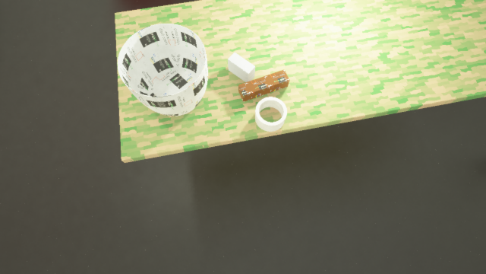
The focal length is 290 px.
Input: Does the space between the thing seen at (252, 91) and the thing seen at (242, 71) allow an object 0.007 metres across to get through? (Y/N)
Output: Y
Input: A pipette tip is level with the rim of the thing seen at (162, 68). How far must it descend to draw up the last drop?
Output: approximately 0.182 metres
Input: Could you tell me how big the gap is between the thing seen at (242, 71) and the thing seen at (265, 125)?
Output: approximately 0.094 metres
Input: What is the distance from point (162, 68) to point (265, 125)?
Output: approximately 0.397 metres
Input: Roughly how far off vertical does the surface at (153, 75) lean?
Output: approximately 23°
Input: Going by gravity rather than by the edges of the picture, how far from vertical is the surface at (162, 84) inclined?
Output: approximately 90°
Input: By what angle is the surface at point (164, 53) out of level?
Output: approximately 77°
